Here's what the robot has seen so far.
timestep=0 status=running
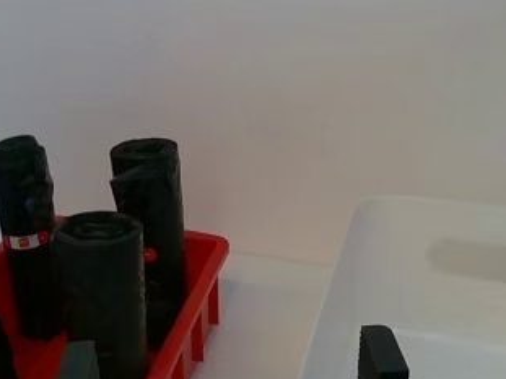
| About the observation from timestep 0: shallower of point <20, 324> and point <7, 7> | point <20, 324> |
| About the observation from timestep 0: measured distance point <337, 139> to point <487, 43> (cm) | 14.1 |
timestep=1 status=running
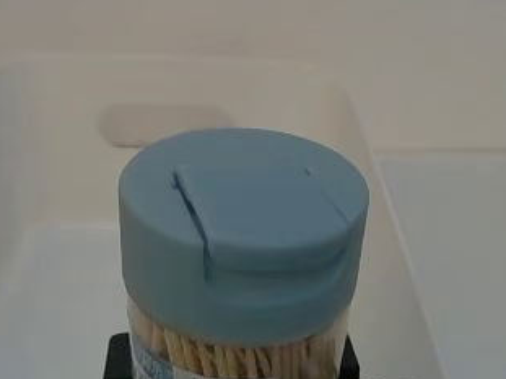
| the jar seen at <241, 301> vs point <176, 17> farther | point <176, 17> |
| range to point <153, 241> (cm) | 10.2 |
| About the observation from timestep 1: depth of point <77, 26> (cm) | 40.9 |
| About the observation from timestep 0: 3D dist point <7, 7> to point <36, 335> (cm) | 30.2 |
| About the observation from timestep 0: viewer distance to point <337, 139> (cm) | 55.9 |
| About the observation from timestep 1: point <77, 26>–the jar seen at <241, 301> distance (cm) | 35.0 |
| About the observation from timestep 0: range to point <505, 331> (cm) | 49.3 |
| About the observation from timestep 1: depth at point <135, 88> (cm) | 34.9 |
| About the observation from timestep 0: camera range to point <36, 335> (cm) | 49.6 |
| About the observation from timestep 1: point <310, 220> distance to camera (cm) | 10.5 |
